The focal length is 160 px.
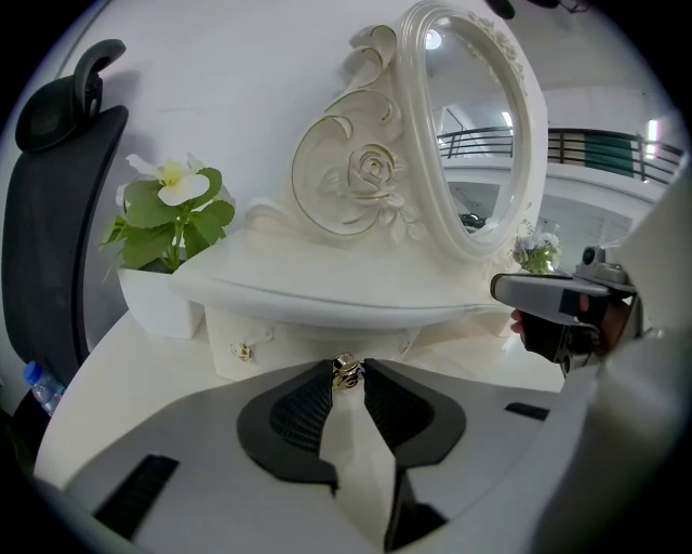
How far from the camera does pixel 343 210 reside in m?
0.178

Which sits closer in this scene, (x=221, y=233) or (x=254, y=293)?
(x=254, y=293)

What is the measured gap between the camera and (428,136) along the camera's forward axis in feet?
0.525

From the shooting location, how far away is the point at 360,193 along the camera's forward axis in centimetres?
16.9

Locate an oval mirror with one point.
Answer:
[476,131]

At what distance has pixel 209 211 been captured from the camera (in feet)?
0.278

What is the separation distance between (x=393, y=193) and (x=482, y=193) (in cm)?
368.8

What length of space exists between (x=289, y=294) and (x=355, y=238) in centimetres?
15.0

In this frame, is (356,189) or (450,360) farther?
(450,360)

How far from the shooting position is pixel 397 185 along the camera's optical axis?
19.2cm

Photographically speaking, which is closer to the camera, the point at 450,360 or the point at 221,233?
the point at 221,233

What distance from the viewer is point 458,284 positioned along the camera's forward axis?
0.318 meters

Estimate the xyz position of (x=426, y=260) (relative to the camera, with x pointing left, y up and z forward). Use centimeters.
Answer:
(-13.9, 2.9, 26.4)

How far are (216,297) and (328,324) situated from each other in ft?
0.155

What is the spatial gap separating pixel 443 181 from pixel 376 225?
0.125 meters

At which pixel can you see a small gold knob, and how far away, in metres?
[346,371], 0.101 metres

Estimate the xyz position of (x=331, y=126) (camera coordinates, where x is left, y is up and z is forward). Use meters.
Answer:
(0.015, 0.158, 0.134)

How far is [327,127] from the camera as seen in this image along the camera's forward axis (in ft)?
0.438

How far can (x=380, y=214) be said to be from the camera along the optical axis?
0.197 m
